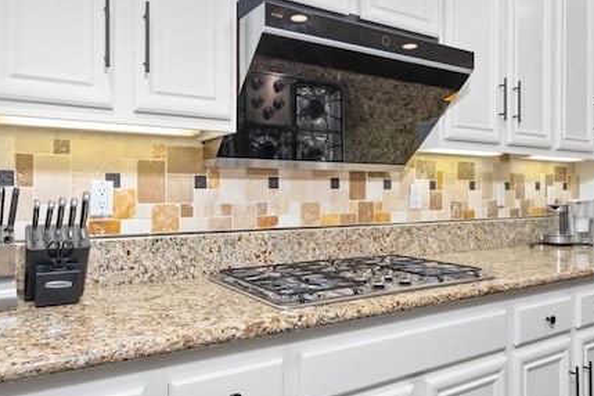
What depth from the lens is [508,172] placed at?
272 cm

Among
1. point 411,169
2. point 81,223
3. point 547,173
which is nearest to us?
point 81,223

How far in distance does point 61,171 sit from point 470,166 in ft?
6.37

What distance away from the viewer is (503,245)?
8.53 ft

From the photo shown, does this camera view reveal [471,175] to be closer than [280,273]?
No

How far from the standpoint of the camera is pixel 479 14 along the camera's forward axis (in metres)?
2.11

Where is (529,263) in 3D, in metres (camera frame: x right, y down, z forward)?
(0.97, 0.27, 2.04)

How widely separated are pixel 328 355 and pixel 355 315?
0.40 feet

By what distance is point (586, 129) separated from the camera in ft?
8.50

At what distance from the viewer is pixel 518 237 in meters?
2.68

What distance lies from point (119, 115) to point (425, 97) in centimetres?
119

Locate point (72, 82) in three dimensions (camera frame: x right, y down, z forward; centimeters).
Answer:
(-58, -30, 123)

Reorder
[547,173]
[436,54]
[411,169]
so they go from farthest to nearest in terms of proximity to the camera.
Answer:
[547,173] > [411,169] > [436,54]

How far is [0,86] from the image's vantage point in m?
1.14

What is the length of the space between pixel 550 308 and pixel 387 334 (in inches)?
31.9

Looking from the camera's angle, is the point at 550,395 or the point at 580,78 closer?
the point at 550,395

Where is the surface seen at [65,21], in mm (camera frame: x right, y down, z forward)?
(-587, -447, 1214)

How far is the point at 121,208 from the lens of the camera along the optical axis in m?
1.56

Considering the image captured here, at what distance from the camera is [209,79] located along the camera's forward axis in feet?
4.66

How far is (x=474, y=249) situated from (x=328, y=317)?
4.90 ft

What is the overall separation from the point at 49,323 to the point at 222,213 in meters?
0.78

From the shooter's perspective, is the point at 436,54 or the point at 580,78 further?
the point at 580,78

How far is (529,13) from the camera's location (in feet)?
7.55
